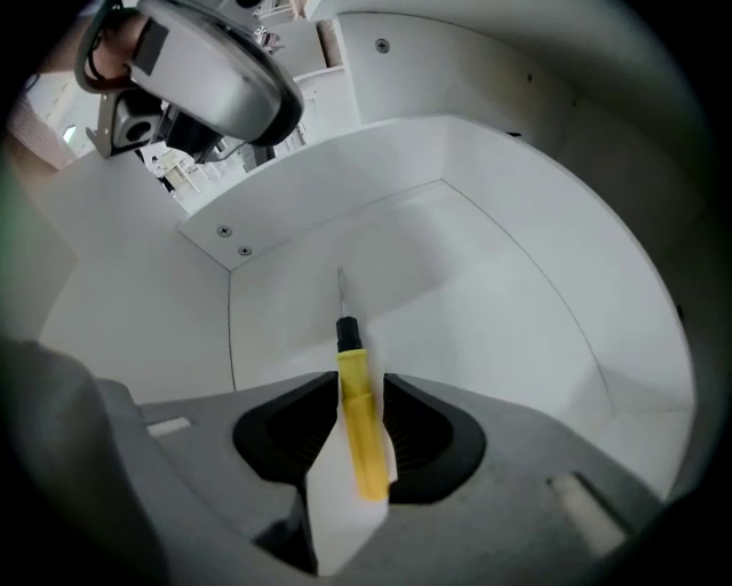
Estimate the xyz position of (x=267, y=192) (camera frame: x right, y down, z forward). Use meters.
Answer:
(-0.086, -0.090, 0.132)

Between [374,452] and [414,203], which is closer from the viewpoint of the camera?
[374,452]

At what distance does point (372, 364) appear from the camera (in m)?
0.119

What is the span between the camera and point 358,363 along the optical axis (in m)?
0.109

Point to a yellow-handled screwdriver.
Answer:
[363,422]

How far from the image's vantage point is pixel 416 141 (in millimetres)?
138

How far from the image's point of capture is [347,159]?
136 mm

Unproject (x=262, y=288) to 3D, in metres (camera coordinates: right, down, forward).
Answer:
(-0.102, -0.003, 0.162)

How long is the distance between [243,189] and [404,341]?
18.4 cm

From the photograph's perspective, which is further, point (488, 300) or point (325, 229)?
point (325, 229)

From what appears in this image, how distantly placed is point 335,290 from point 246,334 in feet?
0.319

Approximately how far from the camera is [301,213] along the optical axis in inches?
6.39

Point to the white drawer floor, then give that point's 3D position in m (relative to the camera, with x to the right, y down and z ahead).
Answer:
[458,287], at (0.078, -0.004, 0.129)

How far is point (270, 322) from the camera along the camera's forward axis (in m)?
0.146

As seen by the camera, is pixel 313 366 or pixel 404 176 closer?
pixel 313 366

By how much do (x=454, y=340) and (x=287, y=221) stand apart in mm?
186

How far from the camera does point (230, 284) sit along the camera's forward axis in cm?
17.4

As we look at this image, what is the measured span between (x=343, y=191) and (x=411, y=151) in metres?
0.083

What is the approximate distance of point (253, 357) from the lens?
0.135 meters
